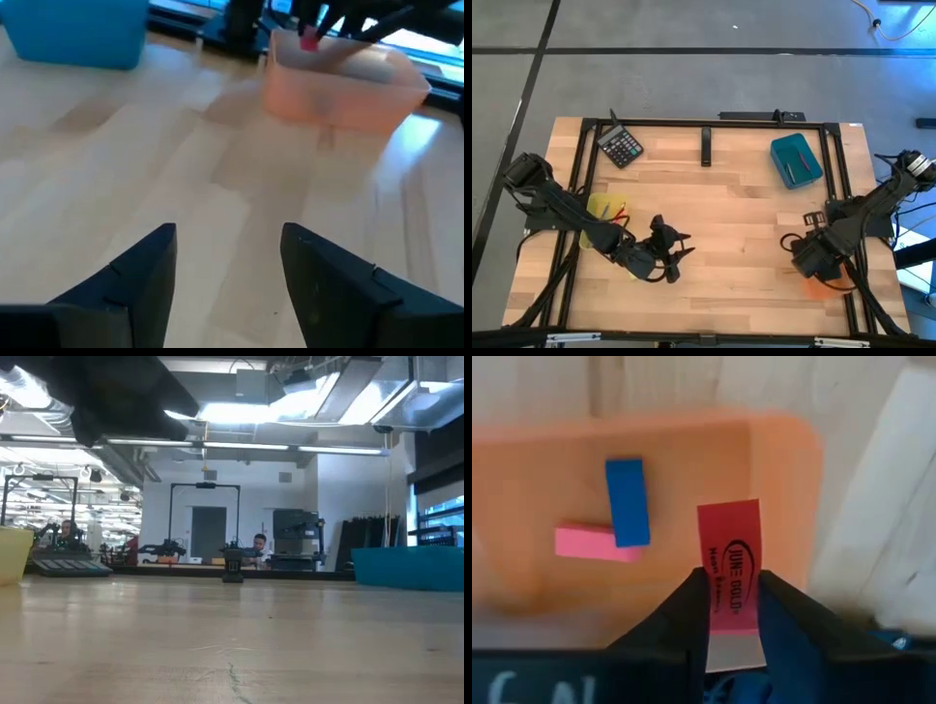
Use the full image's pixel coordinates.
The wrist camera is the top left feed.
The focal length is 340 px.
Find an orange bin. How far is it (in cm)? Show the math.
Pixel: (343, 86)
Endpoints: (266, 72), (425, 97)
Apparent size = √((425 − 266)² + (97 − 72)²) = 161 px
True size ≈ 18.9 cm
Depth = focal length × true size ÷ apparent size = 340 × 18.9 ÷ 161 = 39.9 cm
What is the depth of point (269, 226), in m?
0.309
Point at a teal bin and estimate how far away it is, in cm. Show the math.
Pixel: (73, 34)
Endpoints: (6, 32), (145, 32)
Apparent size = 145 − 6 = 139 px
True size ≈ 18.2 cm
Depth = focal length × true size ÷ apparent size = 340 × 18.2 ÷ 139 = 44.5 cm
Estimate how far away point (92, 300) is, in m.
0.061
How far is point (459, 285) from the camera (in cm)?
28.7
